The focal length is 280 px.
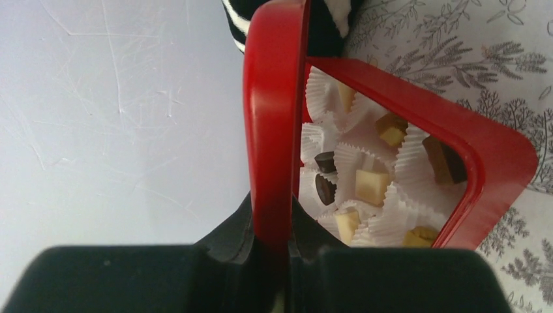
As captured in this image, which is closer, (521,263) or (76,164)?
(521,263)

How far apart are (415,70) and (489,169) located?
10.9 cm

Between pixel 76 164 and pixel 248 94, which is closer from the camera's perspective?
pixel 248 94

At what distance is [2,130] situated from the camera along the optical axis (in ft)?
1.111

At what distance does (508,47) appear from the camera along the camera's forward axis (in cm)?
15.9

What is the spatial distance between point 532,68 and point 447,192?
3.25 inches

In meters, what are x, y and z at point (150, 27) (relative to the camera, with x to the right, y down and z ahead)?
(-0.169, -0.176, 0.369)

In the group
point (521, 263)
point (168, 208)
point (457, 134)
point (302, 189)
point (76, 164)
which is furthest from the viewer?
point (168, 208)

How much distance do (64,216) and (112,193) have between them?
69 mm

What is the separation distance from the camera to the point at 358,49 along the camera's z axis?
0.859 ft

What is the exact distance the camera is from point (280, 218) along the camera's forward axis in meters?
0.081

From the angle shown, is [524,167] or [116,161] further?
[116,161]

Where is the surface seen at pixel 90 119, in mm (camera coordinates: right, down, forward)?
(-253, -54, 374)

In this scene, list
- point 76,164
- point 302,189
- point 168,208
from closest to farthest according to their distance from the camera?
point 302,189 → point 76,164 → point 168,208

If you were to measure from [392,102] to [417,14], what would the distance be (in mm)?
89

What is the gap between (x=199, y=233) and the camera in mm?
512

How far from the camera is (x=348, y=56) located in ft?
0.903

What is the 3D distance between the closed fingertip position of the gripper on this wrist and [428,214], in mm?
122

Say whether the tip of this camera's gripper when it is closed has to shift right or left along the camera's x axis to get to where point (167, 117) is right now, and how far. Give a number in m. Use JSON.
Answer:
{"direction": "left", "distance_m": 0.163}

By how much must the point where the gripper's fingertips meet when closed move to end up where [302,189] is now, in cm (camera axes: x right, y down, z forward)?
(3.3, 1.7, 19.3)

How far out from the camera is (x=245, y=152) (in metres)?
0.498

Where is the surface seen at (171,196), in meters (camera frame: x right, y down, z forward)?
(-0.176, 0.061, 0.463)

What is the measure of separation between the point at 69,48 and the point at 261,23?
0.386 meters

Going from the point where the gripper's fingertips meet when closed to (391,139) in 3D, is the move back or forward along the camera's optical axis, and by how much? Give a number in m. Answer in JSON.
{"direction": "forward", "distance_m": 0.067}

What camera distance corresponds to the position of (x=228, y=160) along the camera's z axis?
48.7cm

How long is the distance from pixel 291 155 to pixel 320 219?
0.263 meters

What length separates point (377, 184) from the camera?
239 mm
